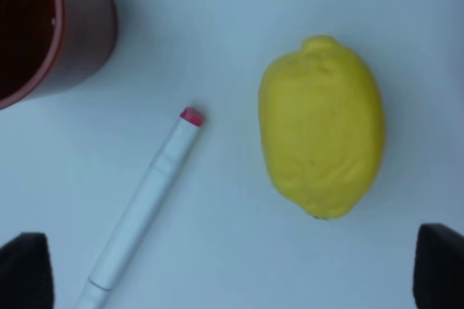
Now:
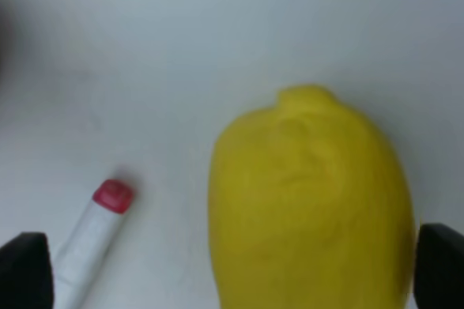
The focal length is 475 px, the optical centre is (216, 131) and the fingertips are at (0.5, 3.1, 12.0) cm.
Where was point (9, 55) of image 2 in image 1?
[126, 27]
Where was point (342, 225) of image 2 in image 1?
[341, 104]
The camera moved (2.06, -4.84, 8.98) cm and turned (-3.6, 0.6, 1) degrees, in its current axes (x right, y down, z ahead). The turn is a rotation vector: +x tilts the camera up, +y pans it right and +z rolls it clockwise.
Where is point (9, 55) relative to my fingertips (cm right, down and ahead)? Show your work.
Same point in image 1: (126, 27)
Lens distortion: small
With the camera's turn undone = (126, 27) rotated by (3.6, -0.6, -1) degrees = (117, -3)
Parallax in x = 117 - 9 = 108 px
Pixels from centre = 117 - 216 = -99 px
Depth = (focal length * move right - pixels from centre * move ahead) / parallax = (475 * 2.06 - (-99) * 8.98) / 108 = (978.5 - (-889.02)) / 108 = 1867.52 / 108 = 17.3 cm
Right of the camera ~ -7.4 cm
Down from the camera ~ -2.7 cm
From the fingertips = (right, down, depth) - fingertips = (-7.4, -2.7, 17.3) - (0.5, 3.1, 12.0) = (-7.9, -5.8, 5.3) cm
Between the fingers? no
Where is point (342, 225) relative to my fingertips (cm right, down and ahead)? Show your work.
Same point in image 1: (341, 104)
Lens distortion: small
With the camera's turn undone = (341, 104) rotated by (3.6, -0.6, -1) degrees = (336, 72)
Parallax in y = 72 - 225 = -153 px
Pixels from centre = 72 - 131 = -59 px
Depth = (focal length * move down - pixels from centre * move ahead) / parallax = (475 * (-4.84) - (-59) * 8.98) / (-153) = (-2299 - (-529.82)) / (-153) = -1769.18 / (-153) = 11.6 cm
Right of the camera = (x - centre x) * depth / focal length = (342 - 216) * 11.6 / 475 = 3.1 cm
Down from the camera = (y - centre y) * depth / focal length = (225 - 131) * 11.6 / 475 = 2.3 cm
From the fingertips = (right, down, depth) - fingertips = (3.1, 2.3, 11.6) - (0.5, 3.1, 12.0) = (2.6, -0.8, -0.4) cm
Between the fingers? maybe
